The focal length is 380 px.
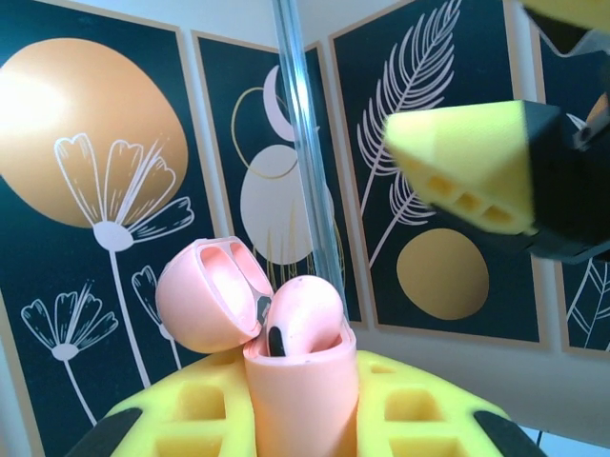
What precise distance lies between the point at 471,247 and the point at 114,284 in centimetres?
58.6

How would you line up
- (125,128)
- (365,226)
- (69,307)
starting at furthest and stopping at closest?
(365,226) → (125,128) → (69,307)

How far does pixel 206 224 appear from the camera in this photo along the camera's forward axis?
65.0 cm

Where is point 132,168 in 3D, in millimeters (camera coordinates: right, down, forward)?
(-253, -92, 558)

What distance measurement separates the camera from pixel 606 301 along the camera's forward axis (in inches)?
22.02

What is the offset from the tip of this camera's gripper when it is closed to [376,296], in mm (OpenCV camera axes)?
(157, 110, 729)

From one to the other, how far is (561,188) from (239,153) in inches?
24.70

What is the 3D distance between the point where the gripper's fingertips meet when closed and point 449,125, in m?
0.11

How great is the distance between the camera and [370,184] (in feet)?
2.54

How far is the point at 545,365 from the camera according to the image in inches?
24.71

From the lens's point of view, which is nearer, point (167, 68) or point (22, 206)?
point (22, 206)

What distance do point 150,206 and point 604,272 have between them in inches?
27.17

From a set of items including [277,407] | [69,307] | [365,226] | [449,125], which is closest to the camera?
[277,407]

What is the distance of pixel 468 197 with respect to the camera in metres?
0.14

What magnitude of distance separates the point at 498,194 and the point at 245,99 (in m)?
0.67

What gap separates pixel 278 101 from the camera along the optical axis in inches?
31.55

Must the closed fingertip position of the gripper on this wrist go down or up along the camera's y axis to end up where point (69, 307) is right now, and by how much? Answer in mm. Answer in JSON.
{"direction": "down", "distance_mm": 66}

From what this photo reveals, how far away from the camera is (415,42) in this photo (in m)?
0.66

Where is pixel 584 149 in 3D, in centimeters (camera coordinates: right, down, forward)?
(10.9, -3.1, 14.4)

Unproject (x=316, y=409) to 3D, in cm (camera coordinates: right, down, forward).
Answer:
(0.2, 3.0, 6.3)

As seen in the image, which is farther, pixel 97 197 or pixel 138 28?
pixel 138 28

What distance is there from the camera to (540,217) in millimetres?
136

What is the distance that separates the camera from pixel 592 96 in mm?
522

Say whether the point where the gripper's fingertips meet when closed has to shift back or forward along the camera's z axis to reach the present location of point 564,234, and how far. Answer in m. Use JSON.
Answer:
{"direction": "forward", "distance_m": 0.041}

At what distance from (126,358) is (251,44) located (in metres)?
0.61

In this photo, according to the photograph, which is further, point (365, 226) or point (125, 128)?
point (365, 226)
